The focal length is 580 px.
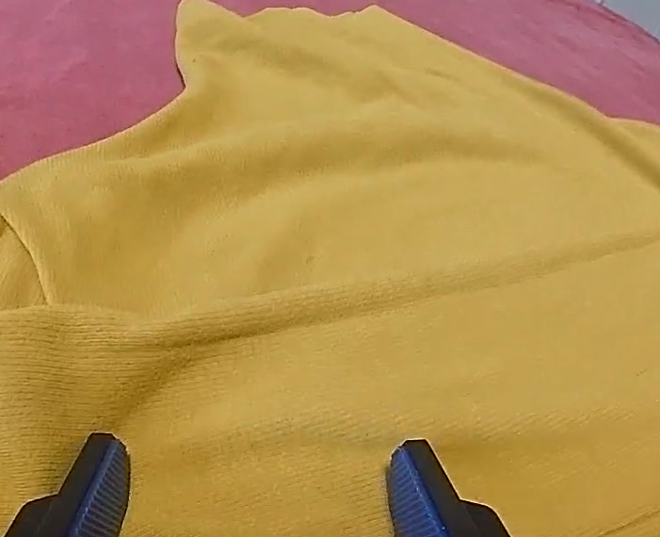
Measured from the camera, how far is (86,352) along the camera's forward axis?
0.121 meters

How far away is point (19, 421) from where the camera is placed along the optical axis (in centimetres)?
10.6

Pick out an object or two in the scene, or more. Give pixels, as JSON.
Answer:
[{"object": "yellow sweater", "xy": [331, 265]}]

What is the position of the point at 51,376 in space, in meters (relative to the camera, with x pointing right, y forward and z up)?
(-0.060, 0.115, -0.023)

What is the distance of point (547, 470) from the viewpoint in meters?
0.140

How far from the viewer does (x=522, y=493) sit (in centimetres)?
13.4

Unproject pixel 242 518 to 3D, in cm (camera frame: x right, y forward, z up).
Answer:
(-1.7, 11.0, -5.1)

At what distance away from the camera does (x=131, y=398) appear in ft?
0.403

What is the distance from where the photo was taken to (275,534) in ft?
0.355

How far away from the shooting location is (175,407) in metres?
0.126

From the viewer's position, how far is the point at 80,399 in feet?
0.380
